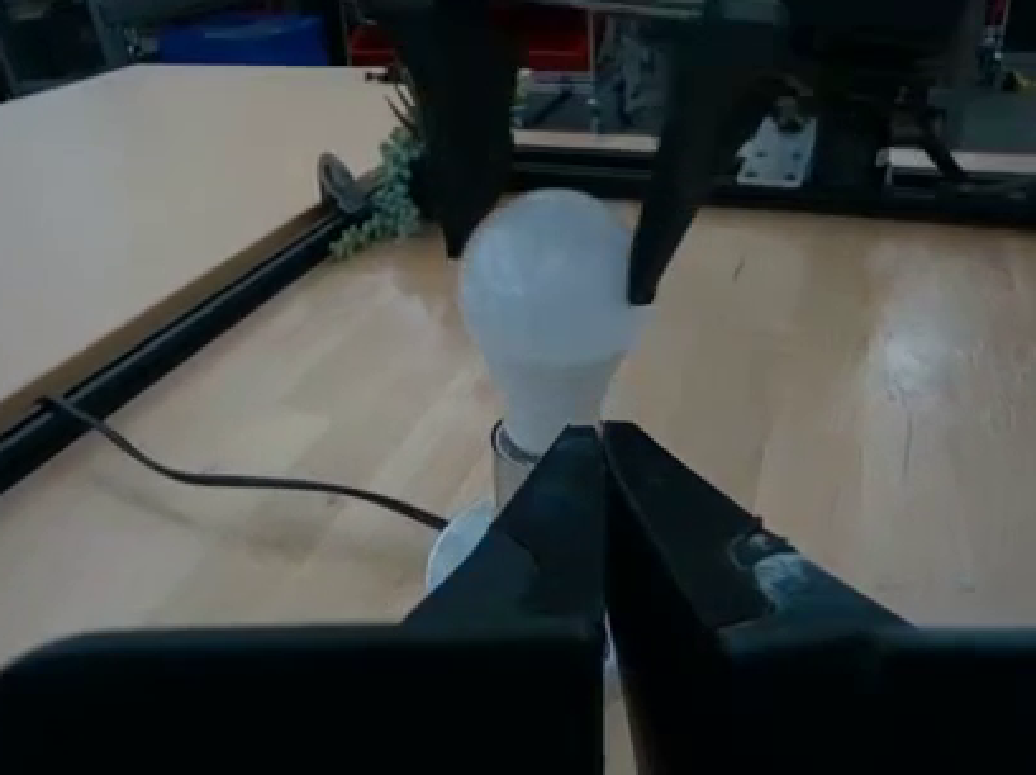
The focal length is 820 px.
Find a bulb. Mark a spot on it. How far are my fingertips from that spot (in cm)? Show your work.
Where the fingertips would meet: pixel (611, 470), depth ≈ 11.0 cm
Bulb: pixel (555, 322), depth ≈ 22.2 cm
Ahead = object depth − fingertip depth = 22.2 − 11.0 = 11.2 cm
Right of the fingertips ≈ -0.4 cm
Down from the fingertips ≈ -2.0 cm
Total distance = √(ahead² + right² + down²) = √(11.2² + (-0.4)² + (-2.0)²) = 11.4 cm
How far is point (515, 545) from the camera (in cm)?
7.2
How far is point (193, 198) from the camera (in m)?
0.70
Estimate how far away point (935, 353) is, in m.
0.45
